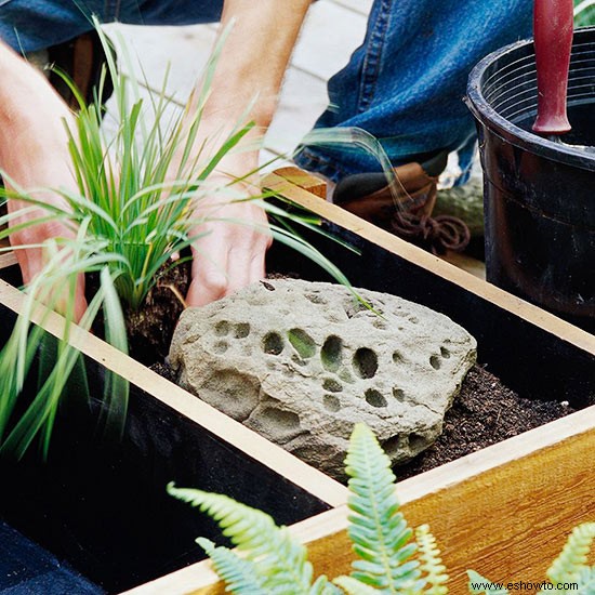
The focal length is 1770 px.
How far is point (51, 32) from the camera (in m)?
2.439
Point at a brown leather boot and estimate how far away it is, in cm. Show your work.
Pixel: (405, 205)
Edges: (344, 179), (468, 232)
Apparent size = √((468 - 344)² + (232 - 179)²) = 135 px
True size ≈ 17.7 cm
Depth = focal length · true size / apparent size = 1770 · 17.7 / 135 = 232.1 cm
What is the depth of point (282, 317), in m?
1.602
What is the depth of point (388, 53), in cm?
239.4
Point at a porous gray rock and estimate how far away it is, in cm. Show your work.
Pixel: (324, 367)
Edges: (172, 347), (460, 384)
Apparent size = √((460 - 172)² + (384 - 347)²) = 290 px
True size ≈ 25.9 cm
Depth = focal length · true size / apparent size = 1770 · 25.9 / 290 = 158.1 cm
